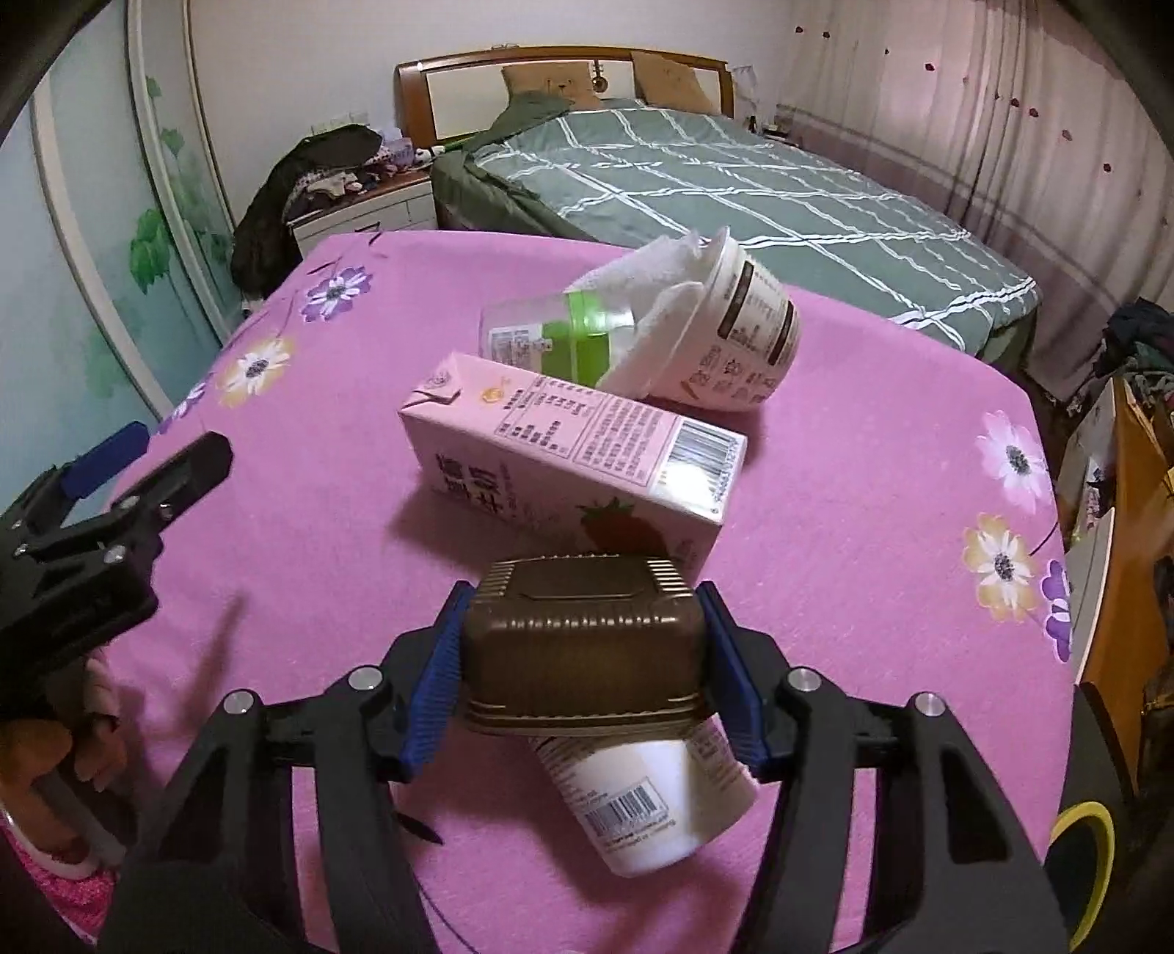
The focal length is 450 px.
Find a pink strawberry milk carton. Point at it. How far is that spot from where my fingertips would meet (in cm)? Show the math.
Where the fingertips would meet: at (586, 603), depth ≈ 12.9 cm
Pink strawberry milk carton: at (572, 456), depth ≈ 14.2 cm
Forward = object depth - fingertip depth = 14.2 - 12.9 = 1.3 cm
Right of the fingertips ≈ -0.4 cm
Down from the fingertips ≈ -4.4 cm
Total distance = √(forward² + right² + down²) = √(1.3² + (-0.4)² + (-4.4)²) = 4.6 cm
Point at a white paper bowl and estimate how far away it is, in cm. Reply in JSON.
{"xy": [734, 337], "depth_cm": 16.9}
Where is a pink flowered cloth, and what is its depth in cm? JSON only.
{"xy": [294, 586], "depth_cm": 16.4}
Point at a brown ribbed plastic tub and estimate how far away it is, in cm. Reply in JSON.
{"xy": [579, 639], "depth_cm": 9.6}
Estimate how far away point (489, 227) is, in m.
1.185
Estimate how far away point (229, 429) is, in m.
0.223
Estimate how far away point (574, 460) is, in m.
0.141
